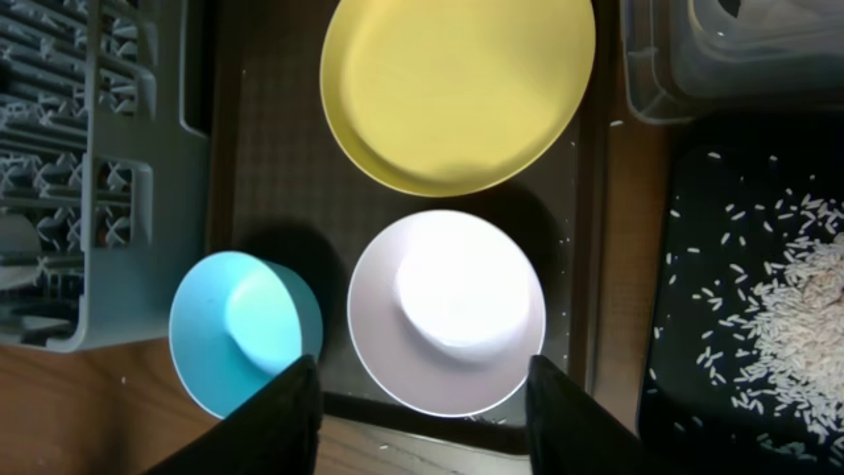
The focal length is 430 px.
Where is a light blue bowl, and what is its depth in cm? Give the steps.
Pixel: (244, 312)
Opposite edges: (174, 364), (303, 280)
Size in pixels = √((303 − 174)² + (364 − 280)²) = 154 px
Actual size ≈ 11.5 cm
Distance from the camera = focal length × actual size ÷ size in pixels = 430 × 11.5 ÷ 154 = 32.1 cm
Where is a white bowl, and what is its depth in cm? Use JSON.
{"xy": [443, 355], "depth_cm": 29.4}
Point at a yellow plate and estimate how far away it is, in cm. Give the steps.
Pixel: (455, 74)
Opposite edges: (323, 98), (580, 98)
Size in pixels = 580 − 323 = 257 px
Actual size ≈ 17.6 cm
Distance from the camera = focal length × actual size ÷ size in pixels = 430 × 17.6 ÷ 257 = 29.4 cm
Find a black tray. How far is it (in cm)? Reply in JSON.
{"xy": [740, 178], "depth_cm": 23.8}
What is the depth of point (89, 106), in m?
0.280
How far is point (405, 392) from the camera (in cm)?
26.4
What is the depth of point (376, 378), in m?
0.264
